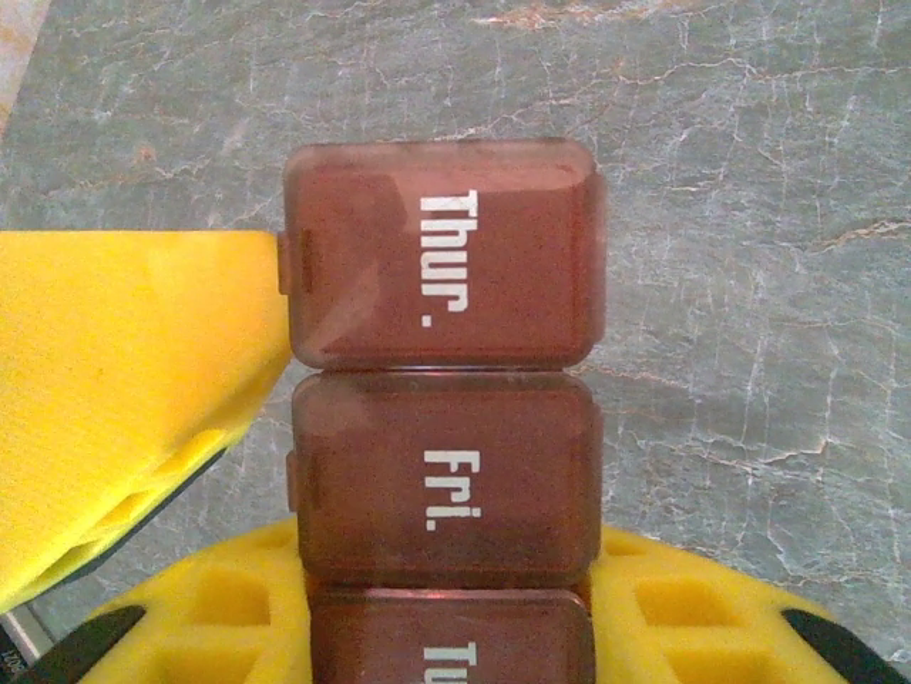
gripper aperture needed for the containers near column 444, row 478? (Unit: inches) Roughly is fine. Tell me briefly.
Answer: About 1 inch, judging by the image.
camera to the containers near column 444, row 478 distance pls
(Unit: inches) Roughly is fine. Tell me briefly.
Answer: Approximately 3 inches.
